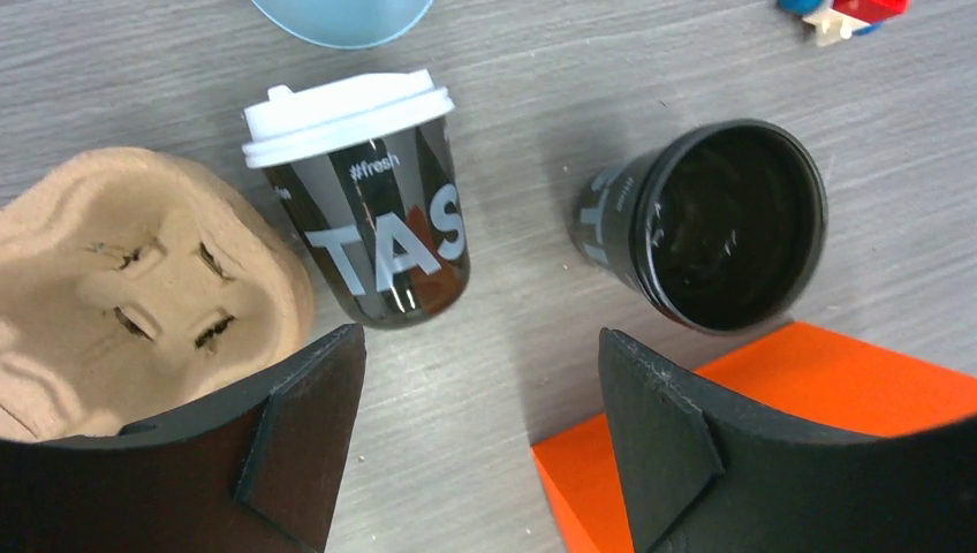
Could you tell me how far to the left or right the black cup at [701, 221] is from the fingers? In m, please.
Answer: 0.116 m right
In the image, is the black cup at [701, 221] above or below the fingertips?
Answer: above
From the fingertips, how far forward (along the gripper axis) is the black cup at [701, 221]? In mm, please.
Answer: roughly 112 mm
